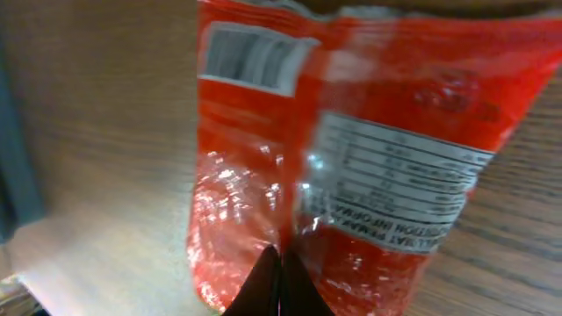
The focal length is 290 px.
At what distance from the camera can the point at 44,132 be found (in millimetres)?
292

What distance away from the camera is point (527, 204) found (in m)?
0.083

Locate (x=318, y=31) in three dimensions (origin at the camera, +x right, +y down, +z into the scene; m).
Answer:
(0.013, -0.041, 0.093)

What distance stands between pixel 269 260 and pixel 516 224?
76 millimetres

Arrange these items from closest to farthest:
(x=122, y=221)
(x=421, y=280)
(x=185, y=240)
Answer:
(x=421, y=280) < (x=185, y=240) < (x=122, y=221)

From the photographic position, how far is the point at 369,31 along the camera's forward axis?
3.39 inches

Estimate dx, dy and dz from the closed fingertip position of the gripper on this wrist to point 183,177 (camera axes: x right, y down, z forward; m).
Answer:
(-0.058, -0.022, 0.081)

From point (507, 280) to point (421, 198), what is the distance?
4.4cm

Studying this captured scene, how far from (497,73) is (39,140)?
389 mm

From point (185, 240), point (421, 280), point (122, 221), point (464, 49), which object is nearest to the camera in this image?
point (464, 49)

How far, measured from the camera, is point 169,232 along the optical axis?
0.668 feet

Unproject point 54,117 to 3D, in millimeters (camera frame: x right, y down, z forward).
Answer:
(-209, -37, 264)

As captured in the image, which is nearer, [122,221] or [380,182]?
[380,182]

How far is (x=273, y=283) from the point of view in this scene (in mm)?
70

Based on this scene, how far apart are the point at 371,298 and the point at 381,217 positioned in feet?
0.100

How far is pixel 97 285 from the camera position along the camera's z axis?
330 mm

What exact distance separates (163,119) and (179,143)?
0.70 inches

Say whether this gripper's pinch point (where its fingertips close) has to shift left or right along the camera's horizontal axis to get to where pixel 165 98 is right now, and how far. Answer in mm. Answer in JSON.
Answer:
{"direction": "left", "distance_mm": 65}

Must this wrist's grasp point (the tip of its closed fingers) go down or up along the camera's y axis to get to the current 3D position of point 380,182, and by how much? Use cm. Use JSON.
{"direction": "up", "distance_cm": 2.7}

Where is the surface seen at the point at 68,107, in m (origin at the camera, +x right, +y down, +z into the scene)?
(-0.179, -0.042, 0.241)

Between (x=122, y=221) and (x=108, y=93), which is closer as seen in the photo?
(x=108, y=93)

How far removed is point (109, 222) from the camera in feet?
0.854

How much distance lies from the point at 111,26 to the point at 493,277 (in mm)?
228

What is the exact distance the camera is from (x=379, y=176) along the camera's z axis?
0.278 ft

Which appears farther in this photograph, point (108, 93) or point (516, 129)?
point (108, 93)

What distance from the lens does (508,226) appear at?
0.087m

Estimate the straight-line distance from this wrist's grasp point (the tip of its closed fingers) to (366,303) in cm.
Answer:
3.3
